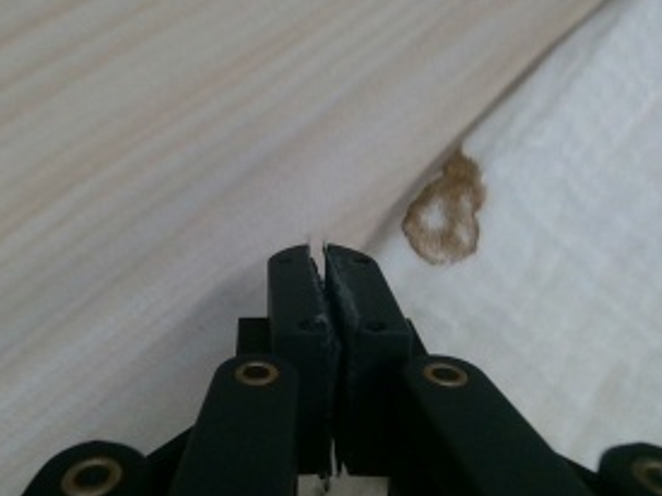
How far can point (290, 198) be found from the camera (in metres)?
0.130

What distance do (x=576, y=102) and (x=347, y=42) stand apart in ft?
0.215

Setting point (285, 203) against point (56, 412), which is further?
point (285, 203)

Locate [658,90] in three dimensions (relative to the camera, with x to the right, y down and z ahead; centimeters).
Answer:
(9.1, -4.4, 15.8)

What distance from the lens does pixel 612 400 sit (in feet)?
0.392

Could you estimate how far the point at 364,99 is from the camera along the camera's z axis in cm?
14.5

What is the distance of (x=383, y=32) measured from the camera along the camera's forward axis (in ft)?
0.512

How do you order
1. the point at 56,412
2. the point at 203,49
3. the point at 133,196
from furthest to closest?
the point at 203,49 > the point at 133,196 > the point at 56,412

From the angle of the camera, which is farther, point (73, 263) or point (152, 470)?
point (73, 263)

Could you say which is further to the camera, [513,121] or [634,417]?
[513,121]

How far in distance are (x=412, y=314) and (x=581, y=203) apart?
55 mm

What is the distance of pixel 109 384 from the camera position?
106mm

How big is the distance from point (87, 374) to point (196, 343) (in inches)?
0.95

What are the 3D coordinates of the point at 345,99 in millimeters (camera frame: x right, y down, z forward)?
(3, -40, 144)

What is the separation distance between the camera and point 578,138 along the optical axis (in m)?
0.148

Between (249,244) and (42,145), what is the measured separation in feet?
0.199

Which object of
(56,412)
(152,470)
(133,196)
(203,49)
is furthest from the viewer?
(203,49)

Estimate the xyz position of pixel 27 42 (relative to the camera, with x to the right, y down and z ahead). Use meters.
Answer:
(-0.087, -0.059, 0.140)

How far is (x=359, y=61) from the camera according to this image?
150 mm

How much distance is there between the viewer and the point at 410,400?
0.070m

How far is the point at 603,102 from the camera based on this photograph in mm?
154

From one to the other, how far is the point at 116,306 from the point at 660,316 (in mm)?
125
